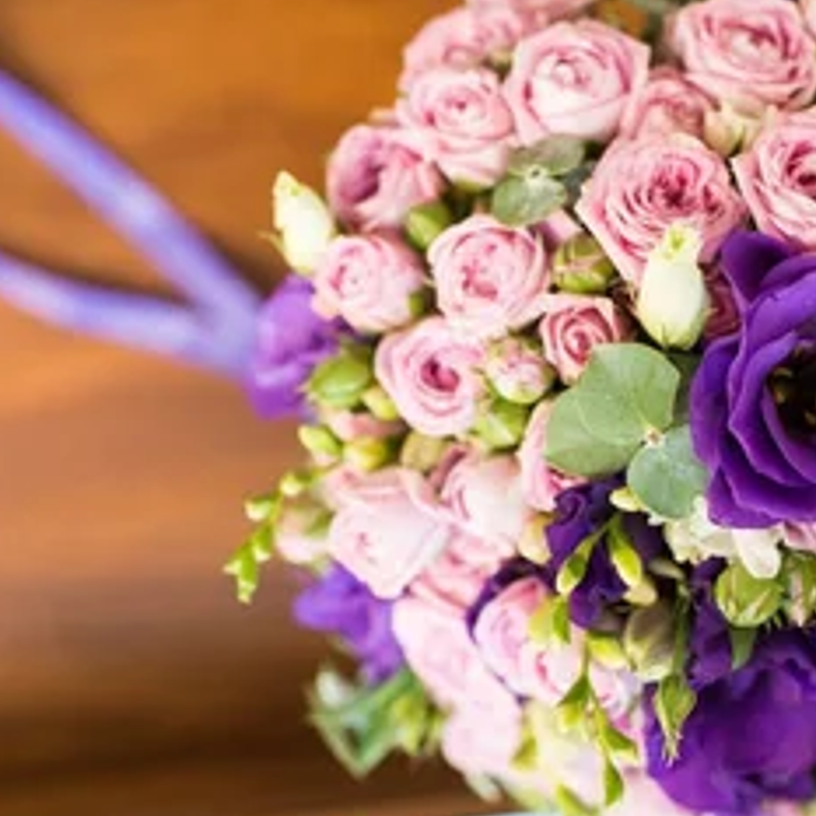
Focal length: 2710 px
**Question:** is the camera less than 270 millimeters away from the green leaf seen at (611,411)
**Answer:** No.

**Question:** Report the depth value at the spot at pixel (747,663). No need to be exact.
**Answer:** 670 millimeters.

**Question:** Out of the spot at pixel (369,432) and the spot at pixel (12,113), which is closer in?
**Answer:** The spot at pixel (369,432) is closest.

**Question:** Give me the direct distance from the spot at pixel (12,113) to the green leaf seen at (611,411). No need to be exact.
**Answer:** approx 346 millimeters

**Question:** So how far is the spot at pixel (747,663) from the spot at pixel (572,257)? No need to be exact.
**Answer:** Estimated: 110 millimeters.

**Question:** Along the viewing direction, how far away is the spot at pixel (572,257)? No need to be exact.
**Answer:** 654 millimeters.

